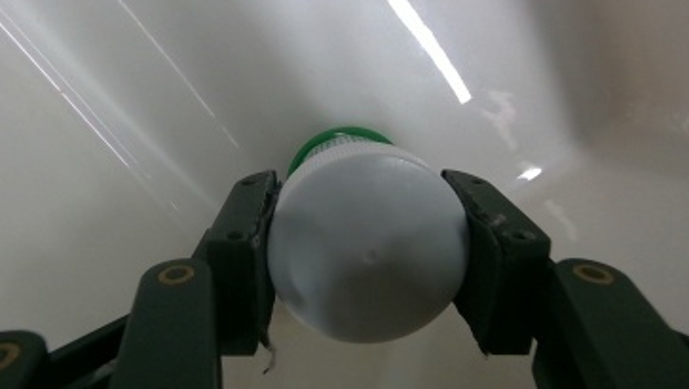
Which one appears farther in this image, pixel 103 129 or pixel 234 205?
pixel 103 129

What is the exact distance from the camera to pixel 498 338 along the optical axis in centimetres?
7.9

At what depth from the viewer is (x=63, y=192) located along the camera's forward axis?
138 millimetres

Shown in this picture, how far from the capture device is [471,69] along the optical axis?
5.29 inches

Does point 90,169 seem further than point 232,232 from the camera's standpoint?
Yes

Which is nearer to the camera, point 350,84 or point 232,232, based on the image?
point 232,232

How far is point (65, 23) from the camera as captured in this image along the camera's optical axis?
118mm

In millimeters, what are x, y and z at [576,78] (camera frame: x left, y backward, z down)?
(-77, -139, -39)

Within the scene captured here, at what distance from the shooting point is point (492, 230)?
79 mm

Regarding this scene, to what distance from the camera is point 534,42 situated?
0.133 metres

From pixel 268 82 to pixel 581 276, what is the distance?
3.93 inches

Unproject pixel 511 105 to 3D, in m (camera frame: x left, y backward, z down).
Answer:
(-0.056, -0.140, -0.030)

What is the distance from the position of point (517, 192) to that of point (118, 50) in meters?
0.142

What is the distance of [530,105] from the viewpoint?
14.1 cm

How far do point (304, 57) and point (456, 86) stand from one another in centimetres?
5.0

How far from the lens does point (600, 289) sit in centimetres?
6.8

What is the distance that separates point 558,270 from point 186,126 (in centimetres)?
11.3

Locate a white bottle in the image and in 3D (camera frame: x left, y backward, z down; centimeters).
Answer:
[365, 255], at (-0.4, -8.4, 1.2)

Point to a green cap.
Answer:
[342,135]
